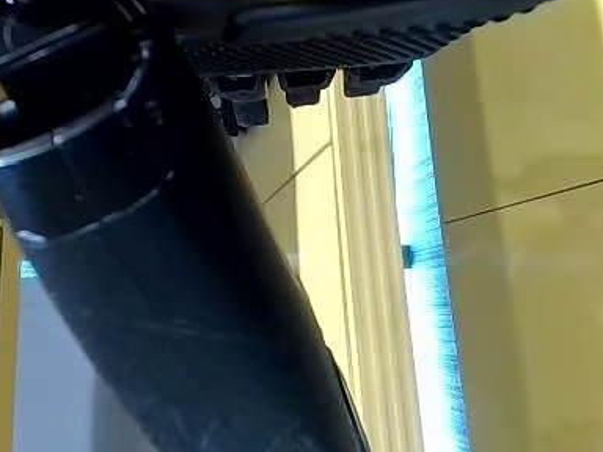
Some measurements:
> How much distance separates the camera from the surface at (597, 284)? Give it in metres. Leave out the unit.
0.625
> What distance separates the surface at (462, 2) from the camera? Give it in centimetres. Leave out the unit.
6.6
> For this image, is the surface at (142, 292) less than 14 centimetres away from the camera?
Yes
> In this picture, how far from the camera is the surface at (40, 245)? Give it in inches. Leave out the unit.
2.4
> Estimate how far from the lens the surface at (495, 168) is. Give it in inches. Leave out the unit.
30.2
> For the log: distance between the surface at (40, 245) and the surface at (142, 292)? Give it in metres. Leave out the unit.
0.016
